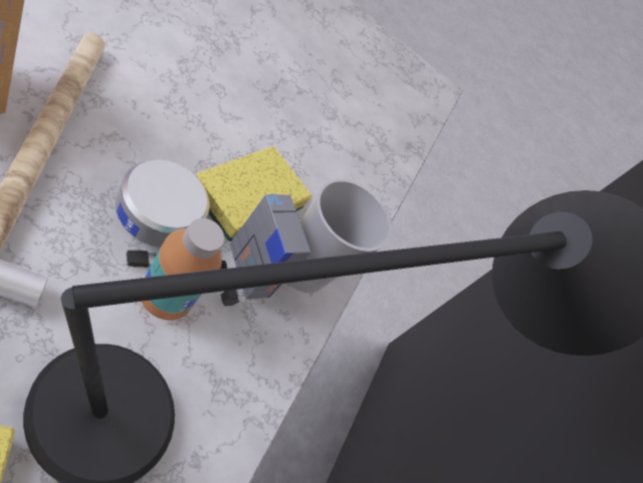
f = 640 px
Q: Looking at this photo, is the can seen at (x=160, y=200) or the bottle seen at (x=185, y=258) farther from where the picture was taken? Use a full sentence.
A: For the can seen at (x=160, y=200) versus the bottle seen at (x=185, y=258), the deeper object is the can.
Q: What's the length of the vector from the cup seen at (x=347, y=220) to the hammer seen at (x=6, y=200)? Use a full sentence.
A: The cup seen at (x=347, y=220) and the hammer seen at (x=6, y=200) sit about 0.317 m from each other.
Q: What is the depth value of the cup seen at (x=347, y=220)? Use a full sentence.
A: Measured from the camera, the cup seen at (x=347, y=220) is 0.652 m away.
